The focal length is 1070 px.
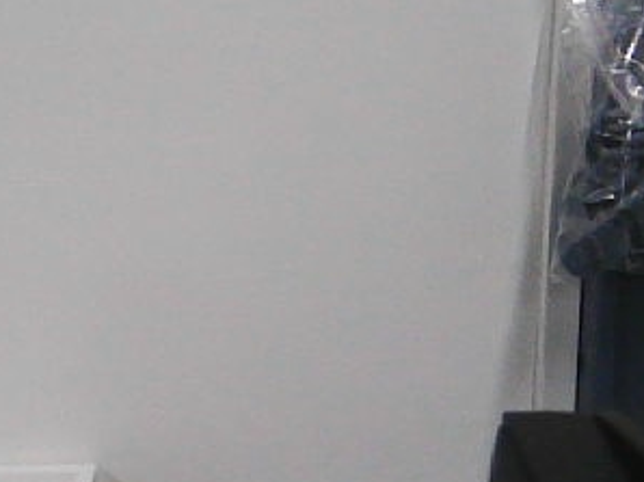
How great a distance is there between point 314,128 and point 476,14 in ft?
0.428

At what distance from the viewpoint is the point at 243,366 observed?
30.27 inches

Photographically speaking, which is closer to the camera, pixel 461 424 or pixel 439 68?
pixel 439 68

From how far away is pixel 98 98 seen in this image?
0.715 m

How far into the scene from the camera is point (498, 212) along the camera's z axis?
75.4 cm

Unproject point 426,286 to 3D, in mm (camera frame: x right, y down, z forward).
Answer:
(73, 32, 763)

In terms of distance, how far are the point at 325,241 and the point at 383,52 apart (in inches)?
5.32

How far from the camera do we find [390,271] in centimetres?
75.9

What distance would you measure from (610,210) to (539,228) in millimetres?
101

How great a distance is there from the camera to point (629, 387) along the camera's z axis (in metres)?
0.753

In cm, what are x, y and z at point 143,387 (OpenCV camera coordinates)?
(-12.8, 10.6, 76.8)

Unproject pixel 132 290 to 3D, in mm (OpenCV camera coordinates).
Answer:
(-133, 35, 750)

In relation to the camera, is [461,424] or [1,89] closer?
[1,89]

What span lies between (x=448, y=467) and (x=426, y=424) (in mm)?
37

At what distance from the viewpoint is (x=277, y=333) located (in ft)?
2.509

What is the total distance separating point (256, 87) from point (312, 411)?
23.8 centimetres

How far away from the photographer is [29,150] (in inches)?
28.36

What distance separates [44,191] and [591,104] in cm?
36.4

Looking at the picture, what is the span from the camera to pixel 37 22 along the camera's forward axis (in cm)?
70.0

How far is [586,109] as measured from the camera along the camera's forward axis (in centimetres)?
68.7
